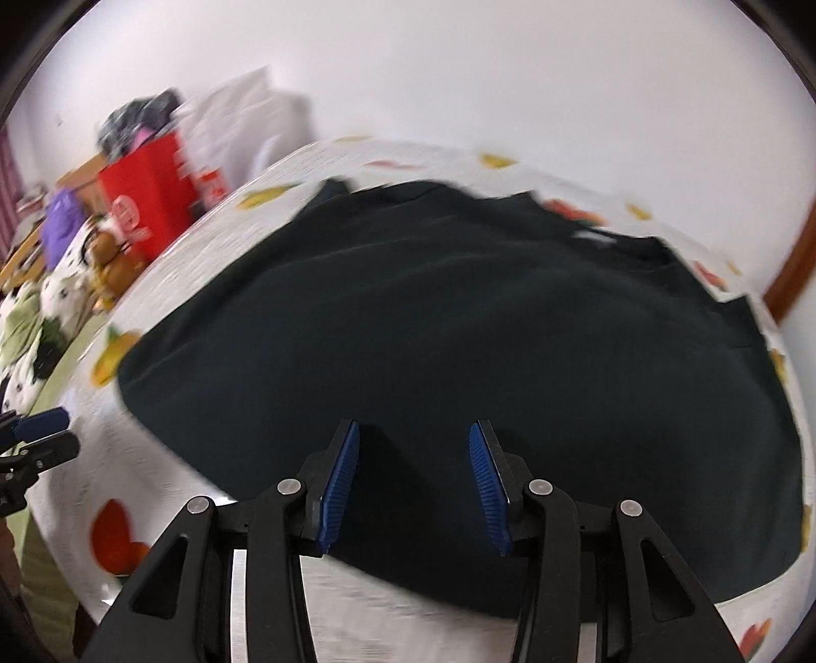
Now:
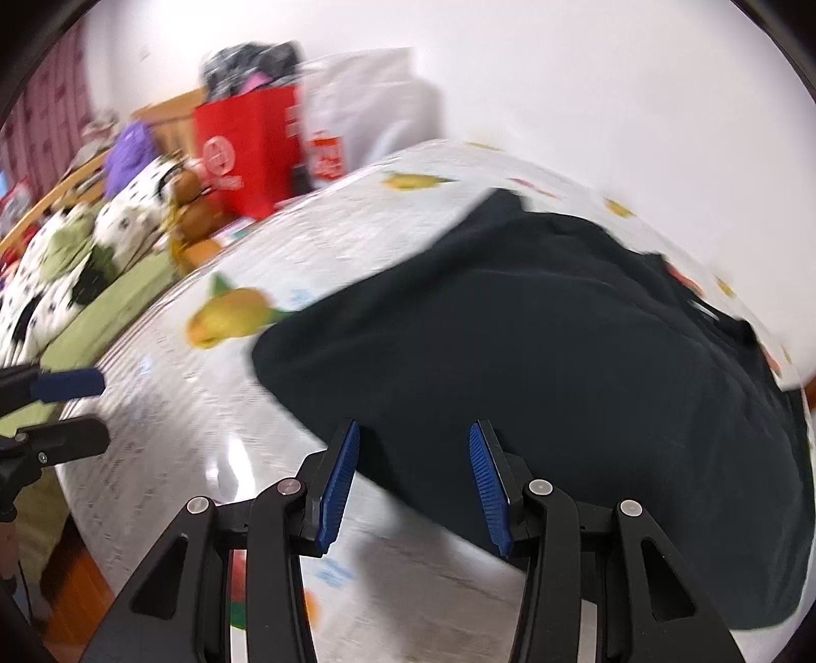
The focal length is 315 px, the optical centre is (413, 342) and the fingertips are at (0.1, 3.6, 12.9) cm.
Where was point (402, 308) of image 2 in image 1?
[209, 323]
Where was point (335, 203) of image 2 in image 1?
[197, 238]
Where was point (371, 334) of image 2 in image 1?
[186, 350]
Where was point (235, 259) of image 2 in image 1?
[123, 308]
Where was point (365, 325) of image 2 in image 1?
[184, 340]
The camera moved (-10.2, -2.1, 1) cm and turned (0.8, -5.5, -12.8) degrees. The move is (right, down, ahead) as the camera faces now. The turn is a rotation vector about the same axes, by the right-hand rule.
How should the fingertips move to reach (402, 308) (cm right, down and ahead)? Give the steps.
In image 1: (209, 323)
Lens distortion: too large to triangulate
Depth by eye ≈ 18.0 cm
Right of the camera = (x - centre x) · depth / focal length = (402 - 413) · 18.0 / 315 = -0.6 cm
Down from the camera = (y - centre y) · depth / focal length = (308 - 342) · 18.0 / 315 = -1.9 cm
Offset = (right, down, depth) - fingertips = (-0.6, -1.9, 18.0) - (0.1, 3.6, 12.9) = (-0.7, -5.5, 5.1) cm
Between the fingers? no
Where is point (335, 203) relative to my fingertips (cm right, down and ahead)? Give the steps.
In image 1: (197, 238)
Lens distortion: too large to triangulate
Depth by eye ≈ 27.4 cm
Right of the camera ≈ -7.5 cm
Down from the camera ≈ -13.3 cm
Offset = (right, down, depth) - fingertips = (-7.5, -13.3, 27.4) - (0.1, 3.6, 12.9) = (-7.6, -16.9, 14.5) cm
Between the fingers? no
